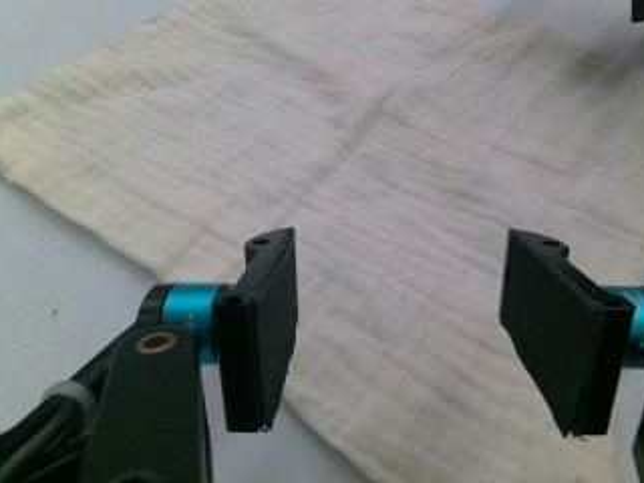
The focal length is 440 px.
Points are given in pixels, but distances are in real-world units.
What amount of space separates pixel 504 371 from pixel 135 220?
15.2 cm

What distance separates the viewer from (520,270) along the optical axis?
0.302ft

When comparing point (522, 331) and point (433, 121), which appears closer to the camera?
point (522, 331)

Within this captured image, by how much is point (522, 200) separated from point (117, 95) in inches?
8.25

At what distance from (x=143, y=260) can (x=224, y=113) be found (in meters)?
0.093

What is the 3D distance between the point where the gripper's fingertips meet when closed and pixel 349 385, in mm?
51

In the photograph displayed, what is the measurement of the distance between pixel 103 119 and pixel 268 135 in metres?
0.080

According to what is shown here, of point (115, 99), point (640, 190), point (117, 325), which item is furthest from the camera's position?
point (115, 99)

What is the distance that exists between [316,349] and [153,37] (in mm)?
223

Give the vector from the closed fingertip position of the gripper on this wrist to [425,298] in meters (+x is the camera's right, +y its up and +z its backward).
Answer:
(0.020, -0.014, -0.051)

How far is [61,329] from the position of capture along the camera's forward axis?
153mm

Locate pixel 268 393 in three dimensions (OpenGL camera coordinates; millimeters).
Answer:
(-9, -27, -78)

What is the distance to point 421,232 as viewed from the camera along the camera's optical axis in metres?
0.183

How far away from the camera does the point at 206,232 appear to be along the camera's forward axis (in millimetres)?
180

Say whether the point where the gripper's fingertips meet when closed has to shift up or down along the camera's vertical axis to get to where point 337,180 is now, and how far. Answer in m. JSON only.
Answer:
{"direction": "up", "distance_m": 0.036}

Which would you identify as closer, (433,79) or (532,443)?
(532,443)

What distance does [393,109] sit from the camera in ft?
0.770

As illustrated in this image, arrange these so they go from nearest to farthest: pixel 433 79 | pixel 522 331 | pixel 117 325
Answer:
pixel 522 331
pixel 117 325
pixel 433 79

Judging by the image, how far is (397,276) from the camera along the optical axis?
16.9 centimetres

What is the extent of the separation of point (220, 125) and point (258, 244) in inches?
5.41

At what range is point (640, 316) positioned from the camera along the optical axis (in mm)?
69

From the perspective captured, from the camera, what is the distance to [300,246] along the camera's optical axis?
177 millimetres

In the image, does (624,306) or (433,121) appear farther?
(433,121)

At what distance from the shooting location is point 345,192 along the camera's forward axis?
19.6cm

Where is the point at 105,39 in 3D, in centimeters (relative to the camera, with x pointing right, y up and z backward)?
(-12.6, 11.9, -26.7)

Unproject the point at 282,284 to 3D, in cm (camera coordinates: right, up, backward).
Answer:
(-0.8, -0.9, -9.0)

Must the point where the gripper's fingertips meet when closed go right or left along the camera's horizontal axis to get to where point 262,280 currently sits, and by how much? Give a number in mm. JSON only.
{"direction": "left", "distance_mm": 30}
